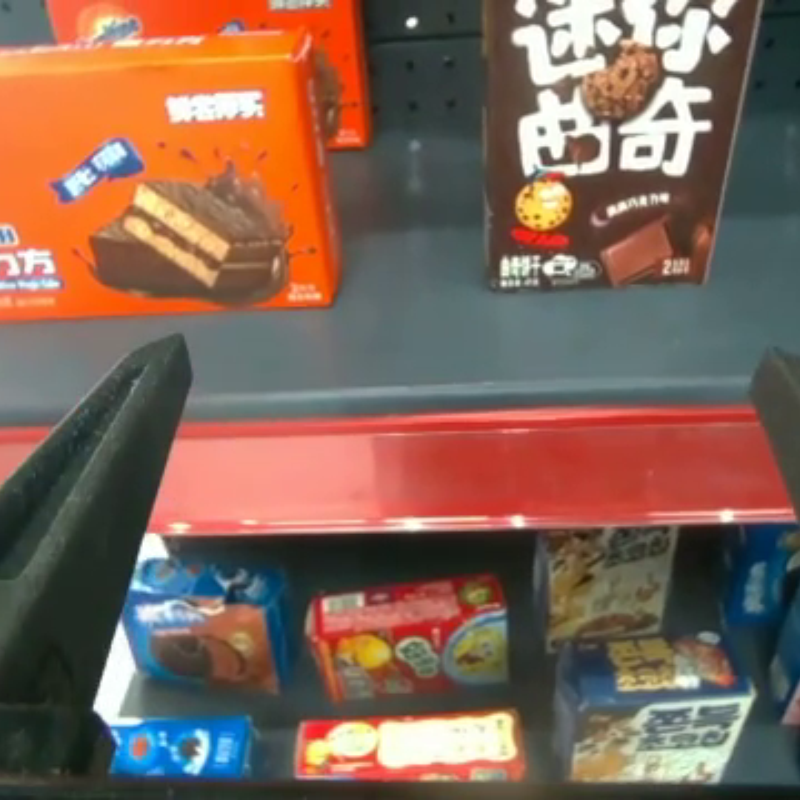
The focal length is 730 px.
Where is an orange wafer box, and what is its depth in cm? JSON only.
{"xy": [83, 181], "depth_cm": 26.8}
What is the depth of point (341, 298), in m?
0.305
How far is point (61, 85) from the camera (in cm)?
24.7
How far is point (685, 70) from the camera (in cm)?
24.8
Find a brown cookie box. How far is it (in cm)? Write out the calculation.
Position in the image: (618, 136)
Opposite edges: (485, 146), (734, 146)
Apparent size = 734 - 485 = 249 px
Real size ≈ 9.2 cm
Distance = focal length * real size / apparent size = 730 * 9.2 / 249 = 27.0 cm
